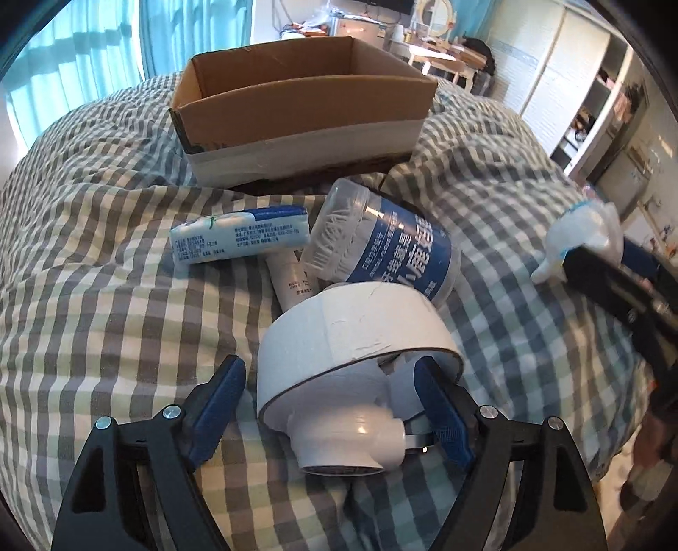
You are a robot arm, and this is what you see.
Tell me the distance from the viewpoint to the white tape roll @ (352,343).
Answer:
Approx. 7.4 centimetres
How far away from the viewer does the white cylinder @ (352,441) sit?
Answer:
Approx. 8.0 centimetres
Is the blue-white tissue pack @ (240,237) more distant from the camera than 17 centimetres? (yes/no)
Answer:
No
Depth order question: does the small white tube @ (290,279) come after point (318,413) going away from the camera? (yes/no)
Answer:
Yes
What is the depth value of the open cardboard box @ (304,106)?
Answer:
Approx. 15.0 centimetres
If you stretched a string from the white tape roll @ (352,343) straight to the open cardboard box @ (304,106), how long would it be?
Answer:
Approx. 16.6 centimetres
